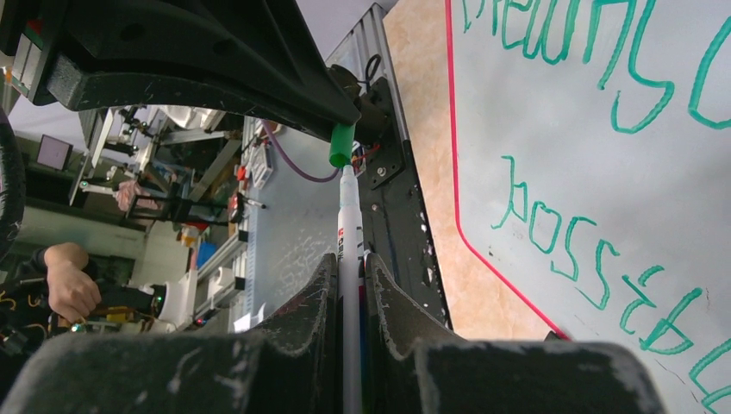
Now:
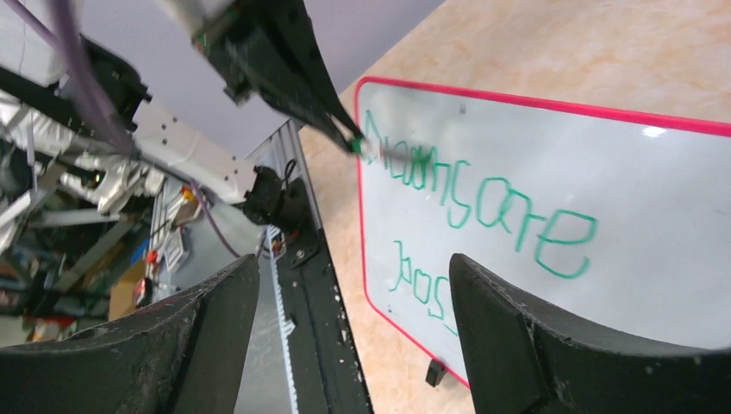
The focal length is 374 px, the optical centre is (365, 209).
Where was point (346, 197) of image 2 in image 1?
[440, 97]
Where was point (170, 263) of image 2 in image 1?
[256, 179]
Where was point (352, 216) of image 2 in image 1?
[445, 121]
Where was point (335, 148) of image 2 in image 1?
[427, 33]
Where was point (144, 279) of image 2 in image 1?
[237, 194]
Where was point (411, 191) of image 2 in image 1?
[539, 69]
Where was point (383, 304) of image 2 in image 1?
[481, 243]
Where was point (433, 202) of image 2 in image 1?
[583, 84]
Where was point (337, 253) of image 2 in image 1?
[426, 171]
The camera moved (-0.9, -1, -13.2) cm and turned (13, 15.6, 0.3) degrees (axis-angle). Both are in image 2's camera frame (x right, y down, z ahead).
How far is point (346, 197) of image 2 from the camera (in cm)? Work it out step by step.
In image 1: (440, 97)
Lens distortion: small
Without the rotation = (440, 97) rotated by (-13, -15.6, -0.3) degrees = (335, 186)
Parallax in x = 335 - 346 = -11 px
Pixels from centre = 335 - 365 = -30 px
Depth = (focal length × move right - pixels from centre × move ahead) / parallax = (374 × (-0.9) - (-30) × (-13.2)) / (-11) = (-336.6 - 396) / (-11) = -732.6 / (-11) = 66.6 cm
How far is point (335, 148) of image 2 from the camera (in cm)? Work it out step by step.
In image 1: (427, 33)
Lens distortion: small
Without the rotation = (427, 33) rotated by (-13, -15.6, -0.3) degrees = (323, 129)
Parallax in y = 129 - 148 = -19 px
Pixels from centre = 129 - 209 = -80 px
Depth = (focal length × move down - pixels from centre × move ahead) / parallax = (374 × (-1) - (-80) × (-13.2)) / (-19) = (-374 - 1056) / (-19) = -1430 / (-19) = 75.3 cm
